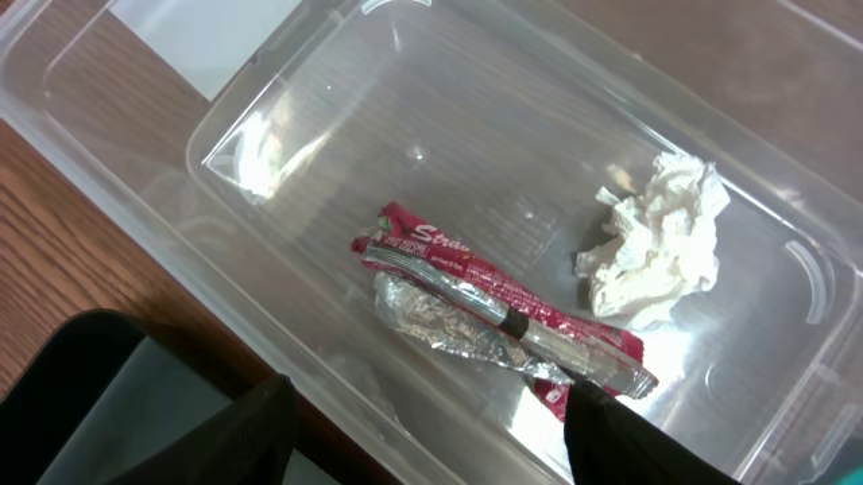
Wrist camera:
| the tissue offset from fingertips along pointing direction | 82 mm |
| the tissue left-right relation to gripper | right |
